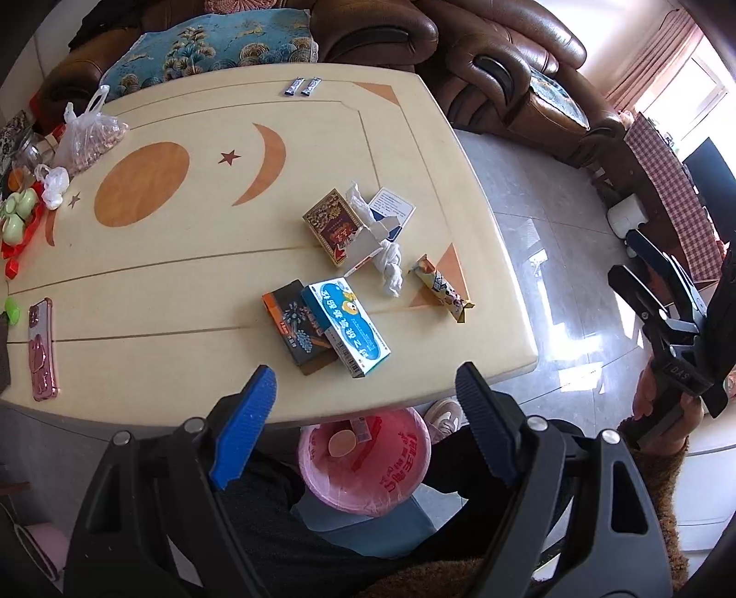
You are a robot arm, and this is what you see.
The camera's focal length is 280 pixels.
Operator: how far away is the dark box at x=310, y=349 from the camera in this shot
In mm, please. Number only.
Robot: 303
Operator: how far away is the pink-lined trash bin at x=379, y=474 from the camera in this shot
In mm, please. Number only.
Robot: 574
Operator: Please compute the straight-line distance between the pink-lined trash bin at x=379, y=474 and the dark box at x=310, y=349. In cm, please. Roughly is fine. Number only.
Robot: 46
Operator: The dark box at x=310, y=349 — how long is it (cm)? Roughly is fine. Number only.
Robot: 11
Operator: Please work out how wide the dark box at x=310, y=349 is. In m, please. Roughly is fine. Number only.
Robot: 0.04
